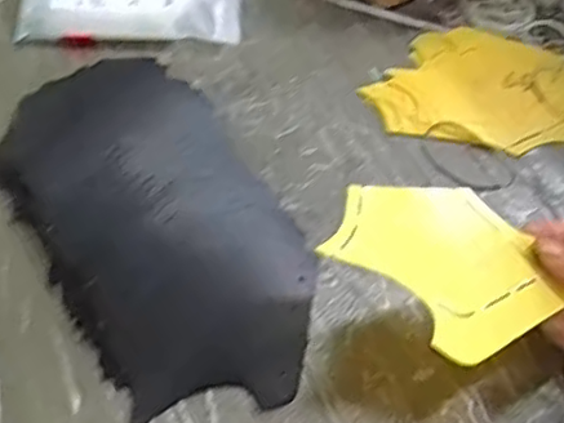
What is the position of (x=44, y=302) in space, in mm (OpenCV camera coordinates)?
(-147, 56, 477)

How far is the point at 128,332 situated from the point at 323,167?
0.18 metres

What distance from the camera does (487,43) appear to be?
1.978 ft

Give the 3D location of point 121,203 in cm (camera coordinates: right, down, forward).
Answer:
(-10.4, -0.6, 50.0)

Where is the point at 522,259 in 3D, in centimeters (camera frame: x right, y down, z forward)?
(13.7, 2.7, 44.1)

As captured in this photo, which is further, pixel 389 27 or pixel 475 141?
pixel 389 27

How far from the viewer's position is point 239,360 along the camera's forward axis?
1.504 ft

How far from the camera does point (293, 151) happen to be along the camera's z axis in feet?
1.81

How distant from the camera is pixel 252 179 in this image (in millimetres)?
535

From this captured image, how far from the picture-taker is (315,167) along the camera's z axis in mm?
546

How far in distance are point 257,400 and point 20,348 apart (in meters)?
0.14

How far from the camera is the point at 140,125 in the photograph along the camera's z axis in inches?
21.30

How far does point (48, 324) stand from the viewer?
47.0cm

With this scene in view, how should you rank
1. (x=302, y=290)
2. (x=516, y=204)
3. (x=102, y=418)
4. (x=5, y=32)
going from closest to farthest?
(x=102, y=418)
(x=302, y=290)
(x=516, y=204)
(x=5, y=32)

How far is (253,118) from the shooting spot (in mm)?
565

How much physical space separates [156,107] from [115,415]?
22.1 centimetres

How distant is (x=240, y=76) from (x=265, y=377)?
0.807ft

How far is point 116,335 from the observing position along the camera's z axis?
455mm

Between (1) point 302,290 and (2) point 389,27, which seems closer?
(1) point 302,290

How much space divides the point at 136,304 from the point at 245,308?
0.07 m

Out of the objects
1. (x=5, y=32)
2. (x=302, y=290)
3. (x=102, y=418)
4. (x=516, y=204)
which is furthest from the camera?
(x=5, y=32)

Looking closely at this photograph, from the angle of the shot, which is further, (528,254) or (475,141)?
(475,141)

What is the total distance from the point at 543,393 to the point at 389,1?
32.4cm
